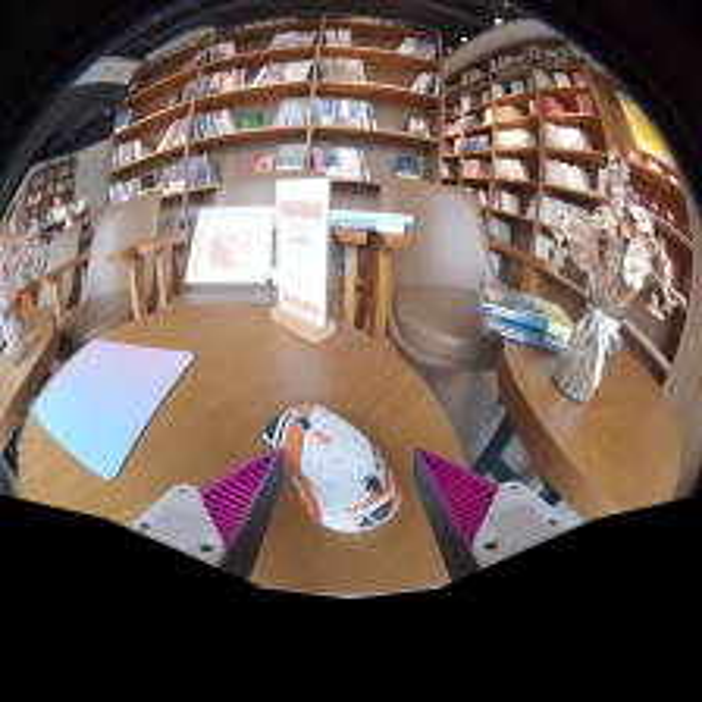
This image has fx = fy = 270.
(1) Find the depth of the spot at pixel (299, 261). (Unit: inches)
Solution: 13.7 inches
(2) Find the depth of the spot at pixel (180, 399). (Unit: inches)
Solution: 9.8 inches
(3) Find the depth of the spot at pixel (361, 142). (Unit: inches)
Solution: 60.8 inches
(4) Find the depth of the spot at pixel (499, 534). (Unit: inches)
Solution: 2.5 inches
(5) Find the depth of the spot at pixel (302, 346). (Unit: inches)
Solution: 14.1 inches
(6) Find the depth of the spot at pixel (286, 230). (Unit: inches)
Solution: 13.4 inches
